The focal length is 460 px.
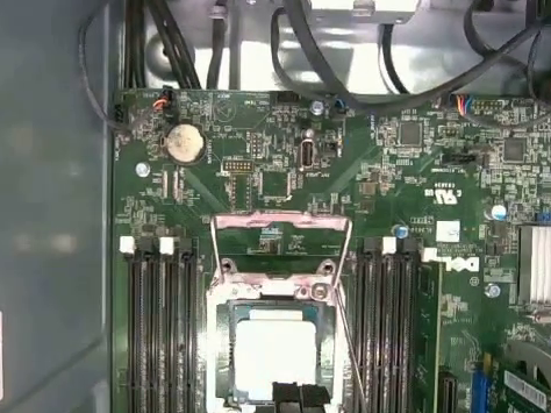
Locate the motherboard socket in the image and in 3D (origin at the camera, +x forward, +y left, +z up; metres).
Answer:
[219,343], at (0.252, 0.031, -0.076)

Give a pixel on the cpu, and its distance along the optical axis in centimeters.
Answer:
(277, 351), 24.6 centimeters

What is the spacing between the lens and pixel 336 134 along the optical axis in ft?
0.843

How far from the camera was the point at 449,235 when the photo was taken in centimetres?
25.7

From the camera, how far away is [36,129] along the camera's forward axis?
17.4 centimetres

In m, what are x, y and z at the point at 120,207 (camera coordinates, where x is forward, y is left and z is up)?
(0.254, 0.086, -0.001)

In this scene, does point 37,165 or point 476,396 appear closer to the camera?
point 37,165

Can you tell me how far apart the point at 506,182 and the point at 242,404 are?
0.193m

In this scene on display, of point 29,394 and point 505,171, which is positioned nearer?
point 29,394

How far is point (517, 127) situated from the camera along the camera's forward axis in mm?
256

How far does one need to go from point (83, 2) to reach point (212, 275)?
149mm

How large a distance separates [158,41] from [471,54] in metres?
0.183

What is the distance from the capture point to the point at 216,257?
241mm

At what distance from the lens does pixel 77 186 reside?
21.3cm

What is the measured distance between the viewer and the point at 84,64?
0.701 feet

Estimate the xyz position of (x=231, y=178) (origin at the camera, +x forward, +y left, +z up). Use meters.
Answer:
(0.255, 0.024, 0.015)

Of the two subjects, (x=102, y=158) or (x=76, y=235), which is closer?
(x=76, y=235)

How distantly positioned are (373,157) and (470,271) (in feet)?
0.277

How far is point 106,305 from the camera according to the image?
0.813 feet
